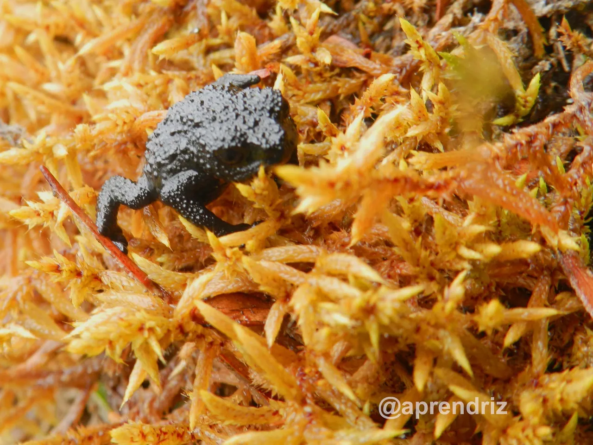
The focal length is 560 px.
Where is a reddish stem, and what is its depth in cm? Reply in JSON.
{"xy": [100, 238], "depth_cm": 6.2}
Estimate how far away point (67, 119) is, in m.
0.082
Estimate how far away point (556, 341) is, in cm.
5.5
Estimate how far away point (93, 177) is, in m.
0.080
